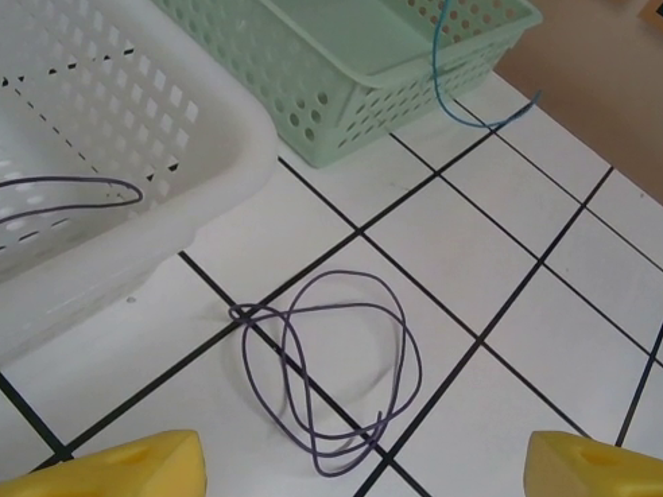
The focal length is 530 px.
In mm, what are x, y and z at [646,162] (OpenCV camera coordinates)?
(323, -89, 531)

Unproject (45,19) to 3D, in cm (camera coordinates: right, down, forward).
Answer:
(-13.7, -10.9, 26.2)

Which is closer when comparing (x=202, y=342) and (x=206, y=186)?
(x=206, y=186)

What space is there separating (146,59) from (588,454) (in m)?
0.221

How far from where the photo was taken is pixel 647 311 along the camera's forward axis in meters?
0.386

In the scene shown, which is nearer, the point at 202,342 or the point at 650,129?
the point at 202,342

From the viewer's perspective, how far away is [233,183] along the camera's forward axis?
0.186m

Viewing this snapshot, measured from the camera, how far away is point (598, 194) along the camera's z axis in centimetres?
46.3

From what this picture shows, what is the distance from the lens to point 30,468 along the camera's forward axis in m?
0.207

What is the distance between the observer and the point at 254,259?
11.81 inches

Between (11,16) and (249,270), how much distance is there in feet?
0.576

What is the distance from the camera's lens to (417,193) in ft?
1.248

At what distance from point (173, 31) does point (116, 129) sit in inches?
2.49

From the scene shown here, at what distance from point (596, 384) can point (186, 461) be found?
0.310 metres

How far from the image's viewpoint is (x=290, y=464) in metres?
0.238

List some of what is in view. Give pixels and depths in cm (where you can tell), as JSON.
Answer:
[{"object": "white basket", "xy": [198, 109], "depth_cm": 21.8}, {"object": "purple cable", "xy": [334, 367]}, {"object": "bench", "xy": [576, 286], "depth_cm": 37.7}]

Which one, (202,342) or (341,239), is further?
(341,239)

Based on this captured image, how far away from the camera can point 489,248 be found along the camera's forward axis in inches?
14.58
